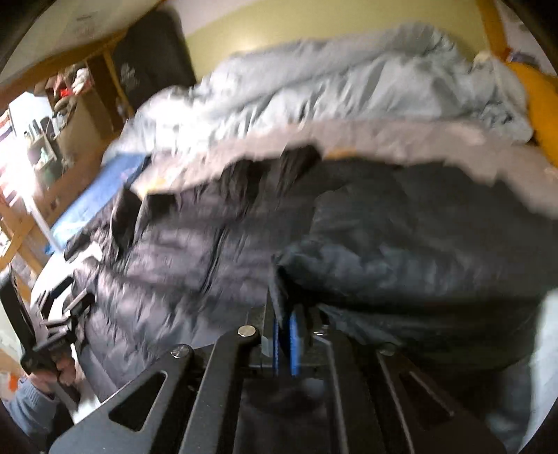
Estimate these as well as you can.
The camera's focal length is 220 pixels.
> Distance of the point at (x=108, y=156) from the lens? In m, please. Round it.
0.77 metres
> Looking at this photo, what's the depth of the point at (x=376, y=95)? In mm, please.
405 millimetres
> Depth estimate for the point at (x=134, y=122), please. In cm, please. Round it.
75 centimetres
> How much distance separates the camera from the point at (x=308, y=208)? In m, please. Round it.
0.24 metres
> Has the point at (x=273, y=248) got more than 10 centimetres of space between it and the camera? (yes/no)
Yes
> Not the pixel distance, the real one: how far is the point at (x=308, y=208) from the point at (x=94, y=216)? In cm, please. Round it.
81 centimetres
